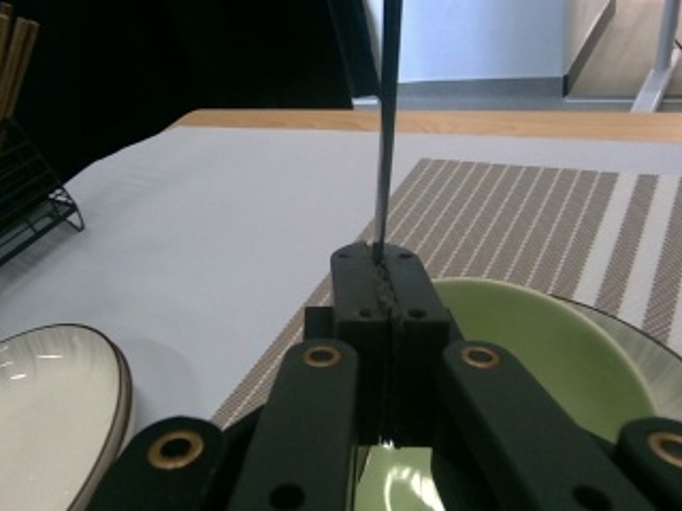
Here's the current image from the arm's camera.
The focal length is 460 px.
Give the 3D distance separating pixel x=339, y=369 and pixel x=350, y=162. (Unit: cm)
Approximately 38 cm.
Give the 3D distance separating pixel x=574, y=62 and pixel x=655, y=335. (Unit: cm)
Approximately 178 cm.
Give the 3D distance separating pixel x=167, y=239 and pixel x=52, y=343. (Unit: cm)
Approximately 15 cm.
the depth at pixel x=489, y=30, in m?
Around 1.65 m.
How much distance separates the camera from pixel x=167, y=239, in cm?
It's 43 cm away.
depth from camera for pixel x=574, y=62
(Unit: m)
About 1.69 m.
